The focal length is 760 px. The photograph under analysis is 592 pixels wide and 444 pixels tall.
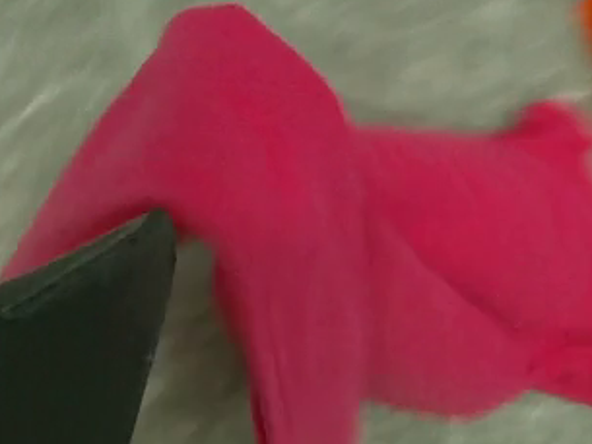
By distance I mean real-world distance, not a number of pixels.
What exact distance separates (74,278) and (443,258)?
1.172ft

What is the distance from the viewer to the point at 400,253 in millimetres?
436

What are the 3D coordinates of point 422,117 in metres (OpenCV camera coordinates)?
(0.087, -0.072, 0.511)

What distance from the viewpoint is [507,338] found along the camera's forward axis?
1.594 ft

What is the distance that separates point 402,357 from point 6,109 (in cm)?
24.9

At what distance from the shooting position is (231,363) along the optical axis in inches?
17.19

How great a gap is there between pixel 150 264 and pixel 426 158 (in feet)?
1.10

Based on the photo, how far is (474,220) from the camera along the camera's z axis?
461 mm

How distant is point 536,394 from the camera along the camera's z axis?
53.6 centimetres

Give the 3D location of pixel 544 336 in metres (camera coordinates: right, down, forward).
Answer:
(0.166, 0.077, 0.497)

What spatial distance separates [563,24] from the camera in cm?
58.6

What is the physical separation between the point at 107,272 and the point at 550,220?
0.41 metres

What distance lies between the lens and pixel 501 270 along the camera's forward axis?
1.539ft

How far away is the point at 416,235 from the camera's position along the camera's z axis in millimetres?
446

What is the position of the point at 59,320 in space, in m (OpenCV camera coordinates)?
(-0.032, 0.013, 0.112)

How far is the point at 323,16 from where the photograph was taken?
48.0 cm
